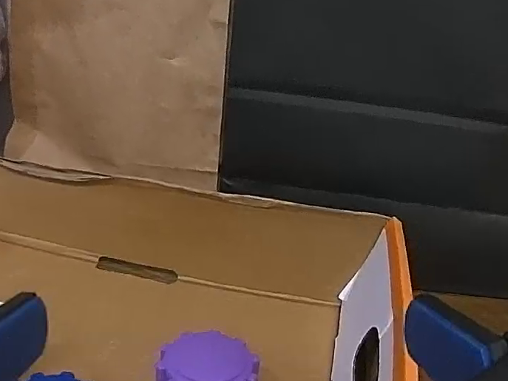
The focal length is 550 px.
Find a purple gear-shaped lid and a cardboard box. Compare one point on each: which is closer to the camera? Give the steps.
Purple gear-shaped lid: at (208, 373), depth ~ 26.2 cm
Cardboard box: at (129, 266), depth ~ 37.7 cm
Depths: 26.2 < 37.7
Closer to the camera: purple gear-shaped lid
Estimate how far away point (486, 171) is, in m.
0.340
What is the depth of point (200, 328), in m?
0.322
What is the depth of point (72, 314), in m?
0.325
